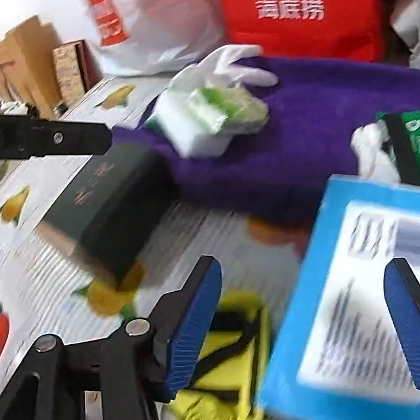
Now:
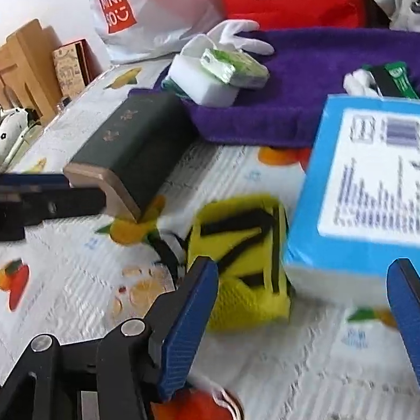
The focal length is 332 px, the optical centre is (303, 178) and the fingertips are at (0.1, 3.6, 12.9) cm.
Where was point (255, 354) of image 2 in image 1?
out of view
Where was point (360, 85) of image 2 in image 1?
[371, 145]
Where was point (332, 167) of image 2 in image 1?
[325, 291]
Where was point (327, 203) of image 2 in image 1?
[314, 338]
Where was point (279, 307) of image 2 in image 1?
out of view
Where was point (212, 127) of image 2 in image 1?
[198, 186]
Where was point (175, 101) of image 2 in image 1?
[154, 157]
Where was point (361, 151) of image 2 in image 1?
[362, 270]
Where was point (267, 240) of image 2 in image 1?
[248, 350]
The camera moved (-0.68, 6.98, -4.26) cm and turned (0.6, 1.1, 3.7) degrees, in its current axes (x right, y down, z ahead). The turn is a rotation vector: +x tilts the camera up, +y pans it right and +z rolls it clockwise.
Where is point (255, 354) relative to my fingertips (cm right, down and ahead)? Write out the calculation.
Match in image 1: out of view, so can't triangulate
Estimated depth ≈ 19.1 cm
Right of the camera ≈ -3.1 cm
Down from the camera ≈ 11.4 cm
Offset = (right, down, depth) - fingertips = (-3.1, 11.4, 19.1) - (0.1, 3.6, 12.9) = (-3.2, 7.8, 6.2) cm
Between the fingers? no
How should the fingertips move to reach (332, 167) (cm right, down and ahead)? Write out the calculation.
Match in image 1: (325, 291)
Lens distortion: small
Without the rotation = (325, 291) rotated by (-0.6, -1.1, -3.7) degrees = (326, 293)
Shift in y = 293 - 167 = 126 px
Pixels from centre = 293 - 178 = 115 px
Depth = (focal length · move down - pixels from centre · move ahead) / shift = (332 · 6.98 - 115 · (-4.26)) / 126 = (2317.36 - (-489.9)) / 126 = 2807.26 / 126 = 22.3 cm
Right of the camera = (x - centre x) · depth / focal length = (332 - 303) · 22.3 / 332 = 1.9 cm
Down from the camera = (y - centre y) · depth / focal length = (167 - 178) · 22.3 / 332 = -0.7 cm
Offset = (right, down, depth) - fingertips = (1.9, -0.7, 22.3) - (0.1, 3.6, 12.9) = (1.8, -4.3, 9.4) cm
Between the fingers? no
